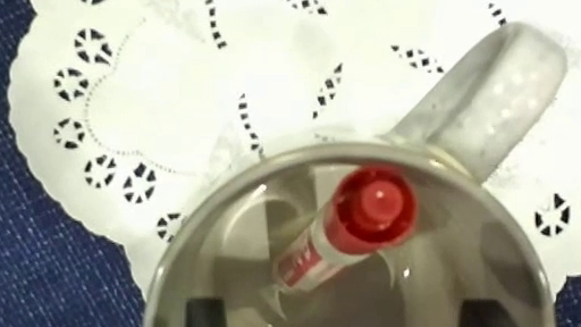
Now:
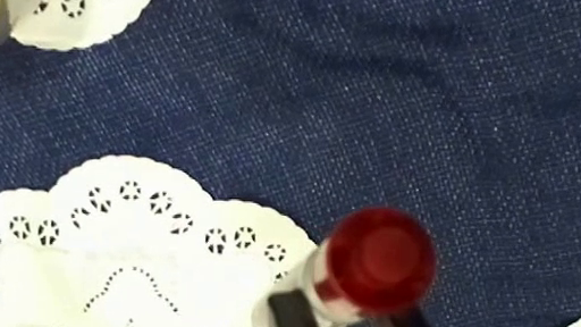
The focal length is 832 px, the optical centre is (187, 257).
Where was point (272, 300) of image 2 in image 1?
moved
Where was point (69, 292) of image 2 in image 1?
out of view
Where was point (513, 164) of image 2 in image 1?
out of view
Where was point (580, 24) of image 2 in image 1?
out of view
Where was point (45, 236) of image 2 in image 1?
out of view
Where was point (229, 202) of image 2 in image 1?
out of view
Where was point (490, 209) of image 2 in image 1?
out of view
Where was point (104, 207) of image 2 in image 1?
out of view
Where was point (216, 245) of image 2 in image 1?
out of view
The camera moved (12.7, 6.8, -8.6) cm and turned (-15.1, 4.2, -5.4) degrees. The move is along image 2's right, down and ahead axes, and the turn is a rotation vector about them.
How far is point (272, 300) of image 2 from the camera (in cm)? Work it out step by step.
Match in image 1: it moved, so can't triangulate
Estimated depth ≈ 16.8 cm
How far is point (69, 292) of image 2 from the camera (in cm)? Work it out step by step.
Match in image 1: out of view, so can't triangulate
Estimated depth ≈ 45.8 cm
